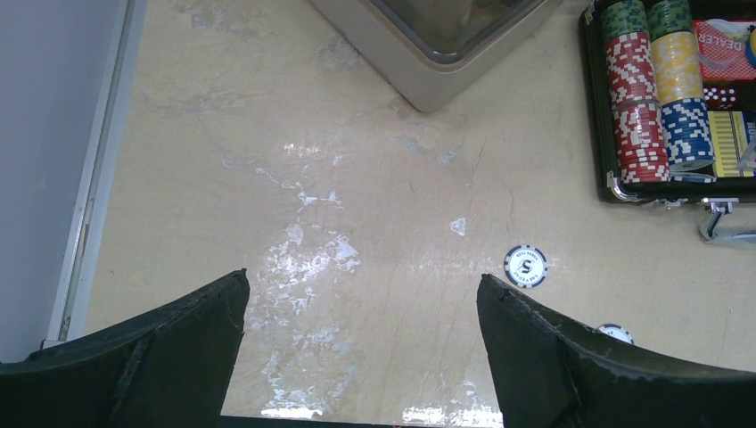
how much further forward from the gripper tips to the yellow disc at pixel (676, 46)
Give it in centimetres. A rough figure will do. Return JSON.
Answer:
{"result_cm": 27}
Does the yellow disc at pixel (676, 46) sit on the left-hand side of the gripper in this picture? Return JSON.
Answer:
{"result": false}
